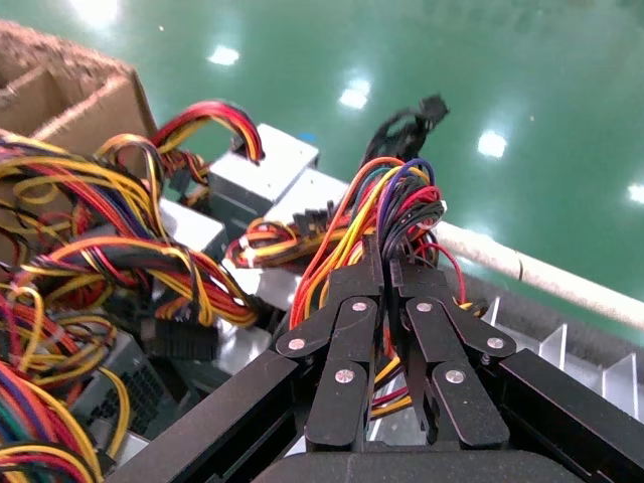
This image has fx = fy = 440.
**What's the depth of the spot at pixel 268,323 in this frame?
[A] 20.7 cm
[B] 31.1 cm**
[B] 31.1 cm

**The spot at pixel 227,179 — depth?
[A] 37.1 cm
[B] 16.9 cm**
[A] 37.1 cm

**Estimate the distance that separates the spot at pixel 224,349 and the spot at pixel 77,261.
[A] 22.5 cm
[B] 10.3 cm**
[B] 10.3 cm

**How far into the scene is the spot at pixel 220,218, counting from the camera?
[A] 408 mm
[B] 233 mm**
[A] 408 mm

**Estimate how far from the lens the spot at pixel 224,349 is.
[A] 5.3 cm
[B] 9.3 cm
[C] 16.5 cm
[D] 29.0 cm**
[D] 29.0 cm

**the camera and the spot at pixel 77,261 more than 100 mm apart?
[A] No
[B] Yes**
[B] Yes

